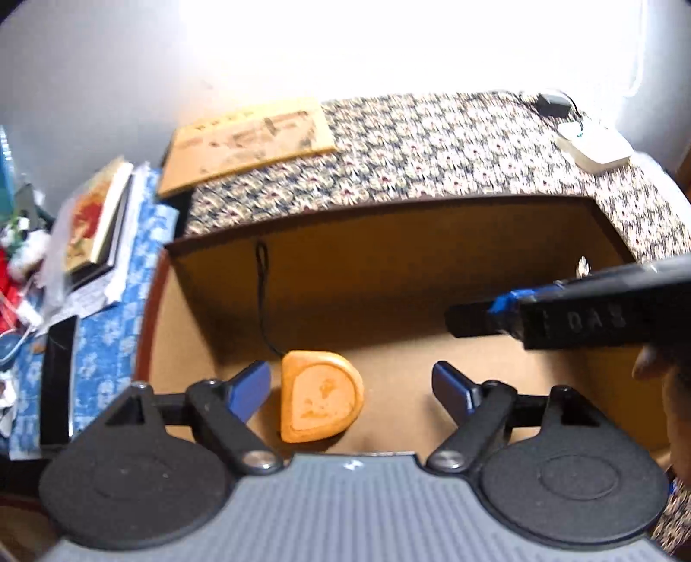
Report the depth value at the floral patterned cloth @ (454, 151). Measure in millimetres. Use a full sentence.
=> The camera is separated from the floral patterned cloth @ (454, 151) by 395 millimetres.
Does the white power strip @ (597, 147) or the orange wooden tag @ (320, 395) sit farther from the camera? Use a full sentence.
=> Of the two, the white power strip @ (597, 147) and the orange wooden tag @ (320, 395), the farther is the white power strip.
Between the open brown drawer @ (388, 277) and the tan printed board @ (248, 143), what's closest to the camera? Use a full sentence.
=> Comparing how far the open brown drawer @ (388, 277) and the tan printed board @ (248, 143) are from the camera, the nearer is the open brown drawer.
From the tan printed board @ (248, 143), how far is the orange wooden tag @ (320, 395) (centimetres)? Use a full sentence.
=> The distance from the tan printed board @ (248, 143) to the orange wooden tag @ (320, 395) is 36 centimetres.
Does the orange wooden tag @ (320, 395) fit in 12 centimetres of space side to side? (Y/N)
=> Y.
